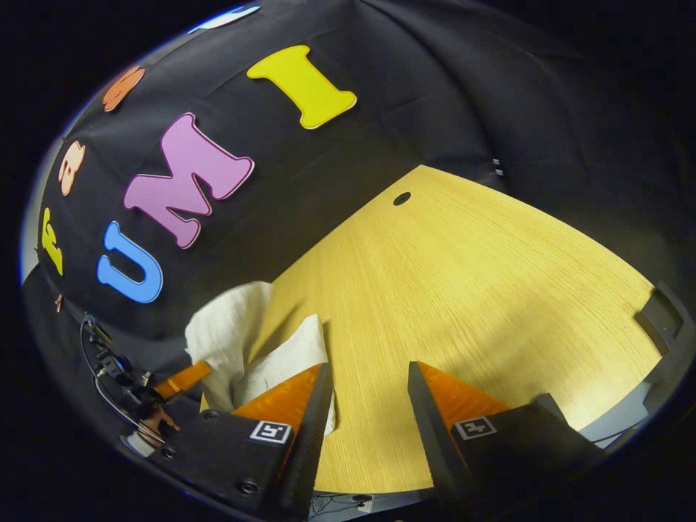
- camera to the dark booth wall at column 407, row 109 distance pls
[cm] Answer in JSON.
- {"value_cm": 54}
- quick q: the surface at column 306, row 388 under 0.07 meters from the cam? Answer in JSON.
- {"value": false}
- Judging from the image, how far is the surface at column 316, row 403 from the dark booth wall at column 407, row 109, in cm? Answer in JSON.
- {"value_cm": 77}
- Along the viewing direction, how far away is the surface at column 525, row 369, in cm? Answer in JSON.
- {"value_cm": 16}
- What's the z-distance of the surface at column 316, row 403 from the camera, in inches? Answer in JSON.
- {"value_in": 4}
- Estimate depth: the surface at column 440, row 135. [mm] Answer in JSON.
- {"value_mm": 587}
